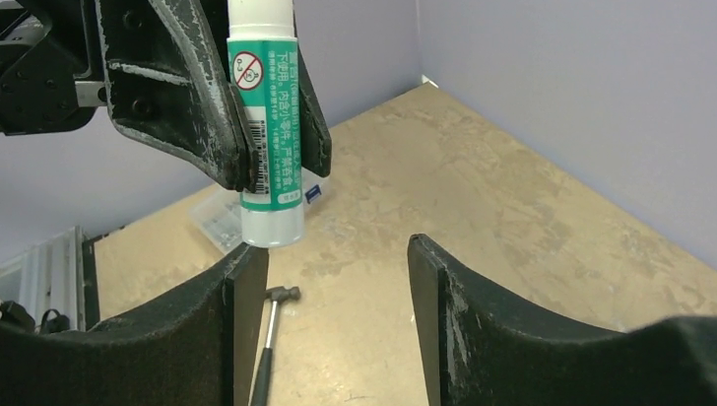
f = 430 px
As for the point at <73, 330> and the point at <79, 28>, the farther away is the point at <73, 330>.
In this photo, of the point at <712, 132> and the point at <137, 297>, the more distant one is the point at <137, 297>.
The point at <438, 103> sits 0.827 m from the camera.
From where the picture was taken, the point at <412, 174> is about 0.705 m away.
As the crow flies, the point at <412, 174> to the point at <712, 132> is 0.379 m.
